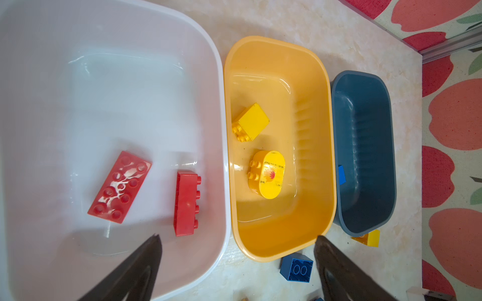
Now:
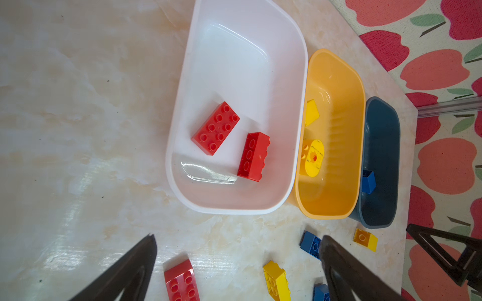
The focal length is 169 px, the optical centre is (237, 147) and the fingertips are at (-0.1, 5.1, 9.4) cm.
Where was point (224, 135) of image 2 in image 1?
[132, 194]
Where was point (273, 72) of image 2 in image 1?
[196, 83]
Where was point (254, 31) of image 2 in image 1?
[147, 42]
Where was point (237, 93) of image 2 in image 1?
[152, 127]
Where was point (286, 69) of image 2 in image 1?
[205, 78]
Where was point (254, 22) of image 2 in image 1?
[138, 32]
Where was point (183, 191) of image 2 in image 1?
out of view
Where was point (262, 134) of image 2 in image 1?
[185, 174]
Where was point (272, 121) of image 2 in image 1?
[205, 147]
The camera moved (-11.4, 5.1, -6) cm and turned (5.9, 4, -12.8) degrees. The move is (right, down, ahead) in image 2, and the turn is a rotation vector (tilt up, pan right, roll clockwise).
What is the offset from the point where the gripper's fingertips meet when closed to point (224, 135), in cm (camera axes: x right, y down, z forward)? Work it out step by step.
Match in image 1: (132, 194)
Lens distortion: small
Without the rotation = (132, 194) rotated by (-5.9, -4, 12.8) degrees = (101, 188)
Shift in x = 101 - 224 = -123 px
Pixels from centre = 101 - 237 = -136 px
Depth = (focal length × move right - pixels from centre × move ahead) / shift = (169 × (-11.4) - (-136) × (-6)) / (-123) = (-1926.6 - 816) / (-123) = -2742.6 / (-123) = 22.3 cm
Right of the camera = (x - centre x) × depth / focal length = (224 - 237) × 22.3 / 169 = -1.7 cm
Down from the camera = (y - centre y) × depth / focal length = (135 - 147) × 22.3 / 169 = -1.6 cm
Offset = (right, down, depth) - fingertips = (-1.7, -1.6, 22.3) - (-0.1, 5.1, 9.4) = (-1.6, -6.7, 12.9) cm
Between the fingers? no
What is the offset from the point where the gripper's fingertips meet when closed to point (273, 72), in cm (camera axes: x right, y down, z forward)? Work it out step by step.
Match in image 1: (196, 83)
Lens distortion: small
Without the rotation = (196, 83) rotated by (-5.9, -4, 12.8) degrees = (198, 93)
Shift in x = 198 - 273 = -75 px
Pixels from centre = 198 - 237 = -39 px
Depth = (focal length × move right - pixels from centre × move ahead) / shift = (169 × (-11.4) - (-39) × (-6)) / (-75) = (-1926.6 - 234) / (-75) = -2160.6 / (-75) = 28.8 cm
Right of the camera ≈ 6.1 cm
Down from the camera ≈ -11.9 cm
Offset = (right, down, depth) - fingertips = (6.1, -11.9, 28.8) - (-0.1, 5.1, 9.4) = (6.2, -17.0, 19.4) cm
Between the fingers? no
